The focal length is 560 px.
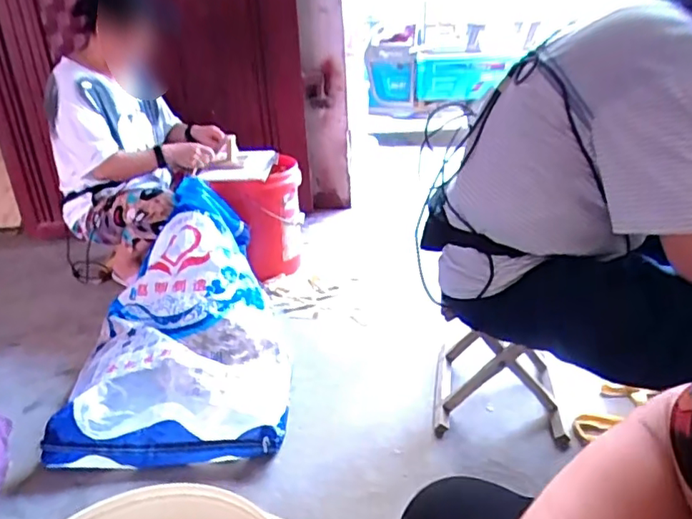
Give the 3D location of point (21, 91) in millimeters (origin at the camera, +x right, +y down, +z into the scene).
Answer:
(-1235, -637, 2139)

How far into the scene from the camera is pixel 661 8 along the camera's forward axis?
798mm

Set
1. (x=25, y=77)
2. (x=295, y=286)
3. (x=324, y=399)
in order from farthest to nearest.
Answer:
(x=25, y=77) → (x=295, y=286) → (x=324, y=399)

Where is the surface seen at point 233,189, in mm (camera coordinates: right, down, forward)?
(-329, -204, 1643)

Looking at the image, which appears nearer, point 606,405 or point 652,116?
point 652,116

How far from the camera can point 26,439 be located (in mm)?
1216

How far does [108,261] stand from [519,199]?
4.928ft

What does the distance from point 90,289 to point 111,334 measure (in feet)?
1.607

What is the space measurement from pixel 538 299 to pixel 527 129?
0.867ft

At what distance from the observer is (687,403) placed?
329 millimetres

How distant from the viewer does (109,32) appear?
71.43 inches

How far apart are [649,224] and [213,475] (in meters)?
0.883

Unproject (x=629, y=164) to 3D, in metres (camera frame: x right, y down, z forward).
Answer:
(0.383, -0.129, 0.760)

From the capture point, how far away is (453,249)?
97.5cm

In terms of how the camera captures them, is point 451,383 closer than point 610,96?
No

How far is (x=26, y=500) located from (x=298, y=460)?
50.5cm

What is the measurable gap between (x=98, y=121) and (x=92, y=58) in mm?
405

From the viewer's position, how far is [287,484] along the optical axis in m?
1.084

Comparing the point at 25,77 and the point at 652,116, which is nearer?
the point at 652,116

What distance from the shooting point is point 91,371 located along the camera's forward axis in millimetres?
1297

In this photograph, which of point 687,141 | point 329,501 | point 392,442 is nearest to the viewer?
point 687,141

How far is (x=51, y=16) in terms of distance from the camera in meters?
2.016

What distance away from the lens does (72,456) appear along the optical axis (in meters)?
1.104
